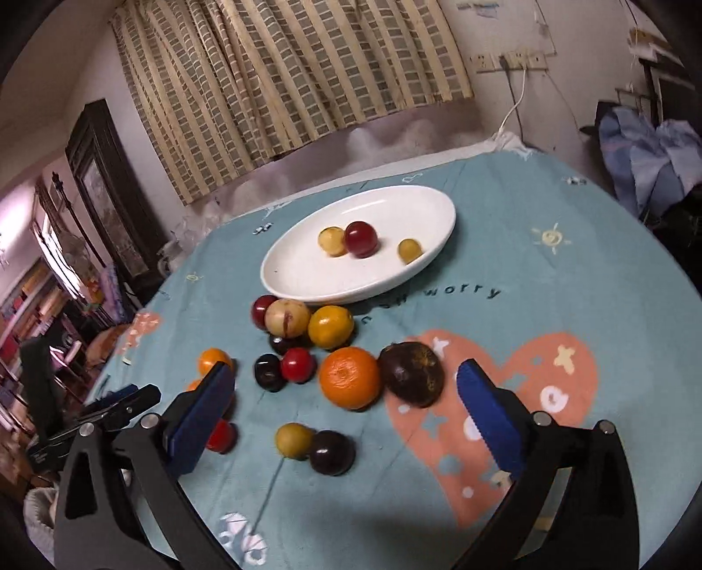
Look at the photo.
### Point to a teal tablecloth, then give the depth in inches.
(570, 272), 6.8 in

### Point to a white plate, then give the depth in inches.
(307, 272), 13.9 in

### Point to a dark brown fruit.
(411, 373)

